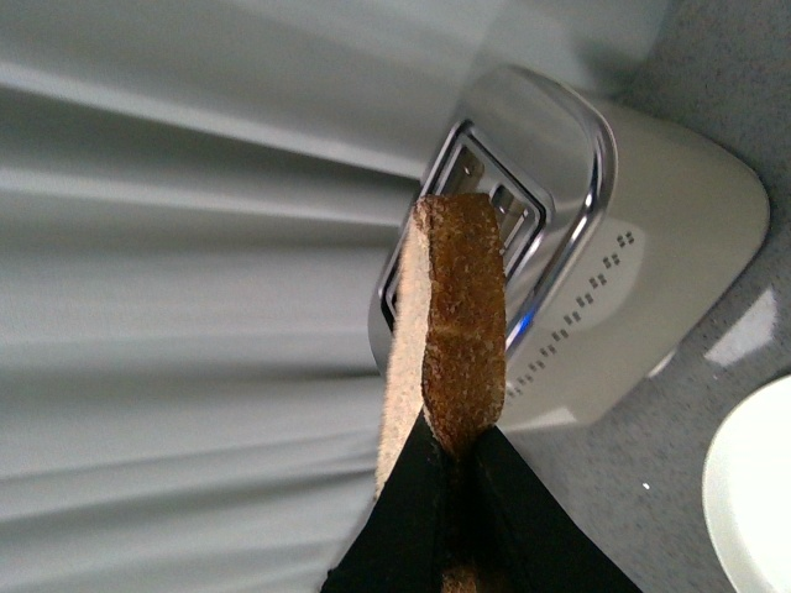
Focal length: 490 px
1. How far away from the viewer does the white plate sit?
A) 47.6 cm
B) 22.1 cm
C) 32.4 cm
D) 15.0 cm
C
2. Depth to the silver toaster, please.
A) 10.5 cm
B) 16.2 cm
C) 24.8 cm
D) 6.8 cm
C
